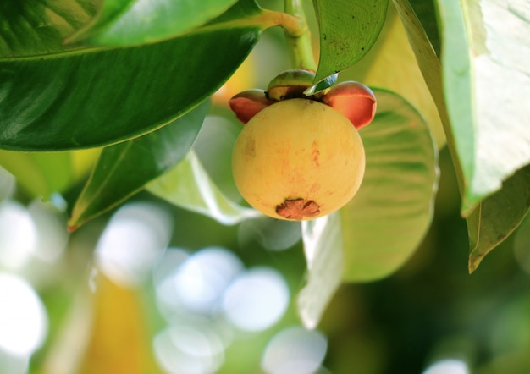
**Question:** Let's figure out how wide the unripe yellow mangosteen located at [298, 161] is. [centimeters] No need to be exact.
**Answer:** 5 cm

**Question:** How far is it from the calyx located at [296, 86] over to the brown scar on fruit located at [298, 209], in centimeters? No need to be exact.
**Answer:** 5 cm

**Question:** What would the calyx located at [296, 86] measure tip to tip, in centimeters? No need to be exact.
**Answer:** 6 cm

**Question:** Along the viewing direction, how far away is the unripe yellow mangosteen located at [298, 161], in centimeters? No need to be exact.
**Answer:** 41 cm

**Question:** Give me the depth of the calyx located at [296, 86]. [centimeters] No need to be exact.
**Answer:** 43 cm

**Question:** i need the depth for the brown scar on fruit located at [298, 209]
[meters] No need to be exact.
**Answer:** 0.42 m

